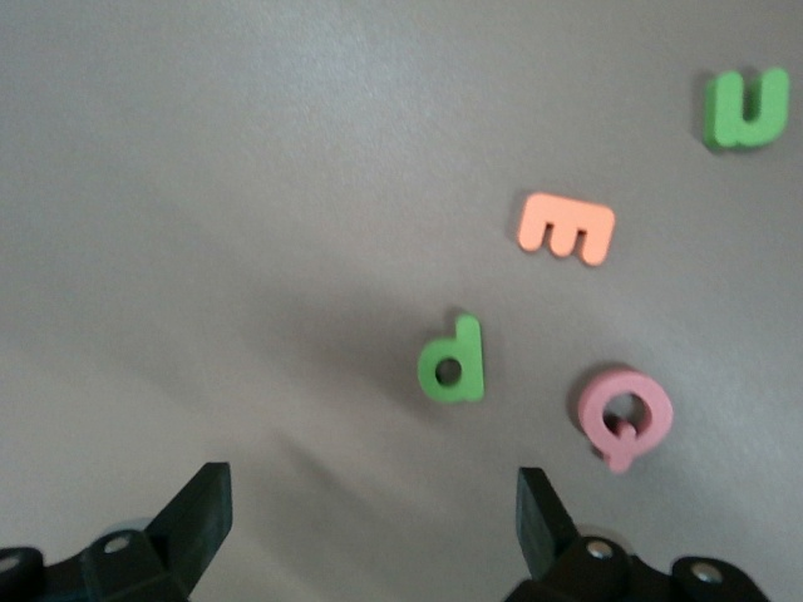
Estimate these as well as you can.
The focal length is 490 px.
Input: Relative to the hand, does the green letter located at [464, 350] fall on the left or right? Tell me briefly.
Output: Easy: right.
Input: how far is the orange letter located at [570, 216] away from the gripper tips
(in centimetres) Tell me briefly.
Output: Around 11.7 centimeters, I'd say.
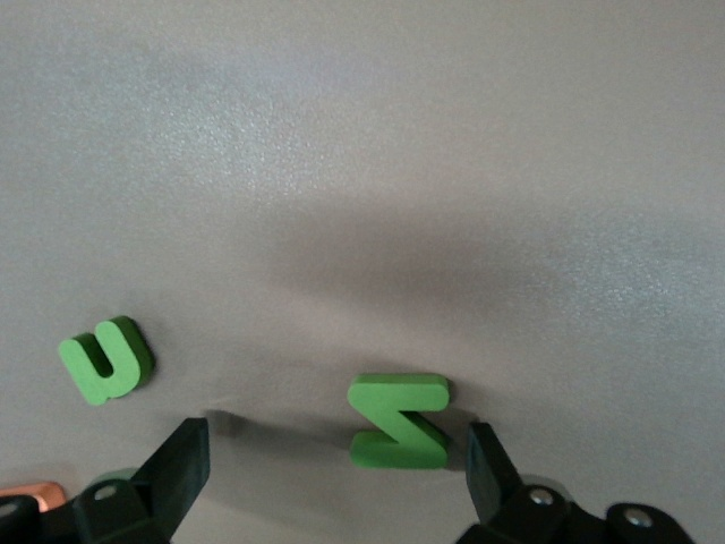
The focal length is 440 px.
Input: Relative to the hand, does the green zigzag letter located at [409, 442] fall on the left or right? Tell me briefly.
Output: Easy: right.
